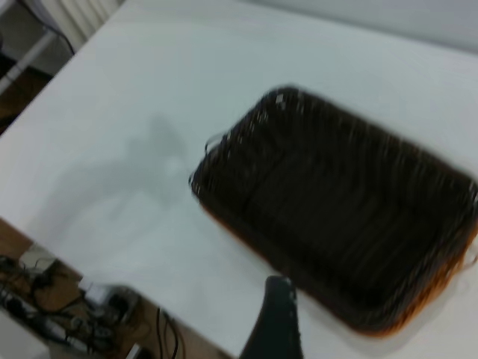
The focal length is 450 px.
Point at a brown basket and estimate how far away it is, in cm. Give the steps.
Position in the image: (355, 213)
Opposite edges: (239, 123), (447, 280)
Size in the image = √((447 − 239)² + (280 − 123)²) = 261 px
Physical size ≈ 33.1 cm
Distance from the camera = focal length × physical size ÷ size in the image = 450 × 33.1 ÷ 261 = 57.1 cm
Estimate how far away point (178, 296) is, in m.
0.65
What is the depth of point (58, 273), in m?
1.58
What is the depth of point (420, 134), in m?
0.67
